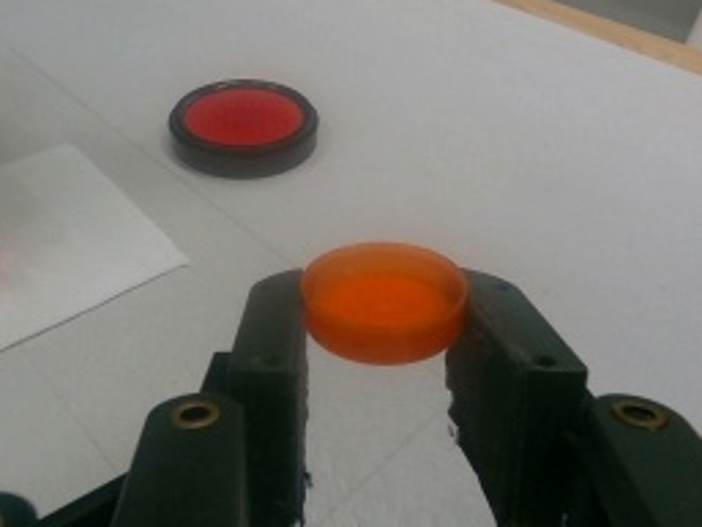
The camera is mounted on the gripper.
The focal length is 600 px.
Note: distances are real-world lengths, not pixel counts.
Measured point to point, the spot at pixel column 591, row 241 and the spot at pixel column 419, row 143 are 3.7 inches apart.
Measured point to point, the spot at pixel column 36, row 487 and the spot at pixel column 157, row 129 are 7.2 inches apart.
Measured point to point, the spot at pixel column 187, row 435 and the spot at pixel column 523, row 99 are 12.2 inches apart.
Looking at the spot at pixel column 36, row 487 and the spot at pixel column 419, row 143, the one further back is the spot at pixel column 419, row 143.
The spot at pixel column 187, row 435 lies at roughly 2.5 inches from the camera.
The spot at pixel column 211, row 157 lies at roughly 10.0 inches from the camera.
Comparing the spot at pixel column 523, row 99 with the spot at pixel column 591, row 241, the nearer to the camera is the spot at pixel column 591, row 241.
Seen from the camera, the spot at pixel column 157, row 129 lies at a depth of 11.3 inches.
